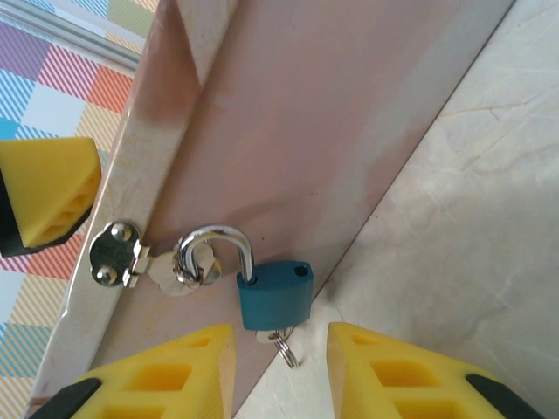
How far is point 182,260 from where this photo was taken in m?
0.101

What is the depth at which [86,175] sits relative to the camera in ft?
0.534

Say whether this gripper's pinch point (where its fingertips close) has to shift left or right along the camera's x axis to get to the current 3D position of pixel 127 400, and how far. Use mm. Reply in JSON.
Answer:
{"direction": "left", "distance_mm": 27}

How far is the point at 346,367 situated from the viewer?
0.069 m

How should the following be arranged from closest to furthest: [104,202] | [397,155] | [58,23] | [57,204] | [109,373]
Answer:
1. [109,373]
2. [104,202]
3. [397,155]
4. [57,204]
5. [58,23]

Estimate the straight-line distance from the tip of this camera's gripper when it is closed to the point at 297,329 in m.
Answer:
0.053

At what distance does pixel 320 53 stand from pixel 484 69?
0.166ft

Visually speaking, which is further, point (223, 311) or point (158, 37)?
point (223, 311)

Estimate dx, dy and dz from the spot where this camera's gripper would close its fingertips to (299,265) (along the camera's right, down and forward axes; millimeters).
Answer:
(7, -16, 26)

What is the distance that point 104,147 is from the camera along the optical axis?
703 millimetres

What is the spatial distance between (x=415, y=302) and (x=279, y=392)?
7.6 centimetres

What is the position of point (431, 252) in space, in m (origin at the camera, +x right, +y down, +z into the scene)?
(0.045, 0.012, 0.099)

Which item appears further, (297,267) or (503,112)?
(297,267)

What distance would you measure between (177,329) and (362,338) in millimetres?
73

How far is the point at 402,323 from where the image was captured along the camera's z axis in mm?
101

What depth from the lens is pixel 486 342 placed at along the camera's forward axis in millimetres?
80

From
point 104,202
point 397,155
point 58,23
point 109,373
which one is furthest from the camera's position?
point 58,23

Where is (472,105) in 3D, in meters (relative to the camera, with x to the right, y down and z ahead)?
(0.058, -0.031, 0.100)

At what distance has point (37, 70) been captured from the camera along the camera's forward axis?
2.149 feet

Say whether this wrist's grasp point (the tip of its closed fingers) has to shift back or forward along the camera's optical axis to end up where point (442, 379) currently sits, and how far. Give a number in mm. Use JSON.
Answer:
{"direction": "back", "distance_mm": 31}

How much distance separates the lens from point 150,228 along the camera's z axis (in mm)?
99

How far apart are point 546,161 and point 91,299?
12.7cm

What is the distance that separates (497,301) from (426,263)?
22 mm

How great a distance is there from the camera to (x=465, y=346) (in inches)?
3.28

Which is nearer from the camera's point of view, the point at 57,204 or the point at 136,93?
the point at 136,93

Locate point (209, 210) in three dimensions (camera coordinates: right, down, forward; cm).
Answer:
(-2.0, 0.0, 10.3)

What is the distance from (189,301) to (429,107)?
0.102 m
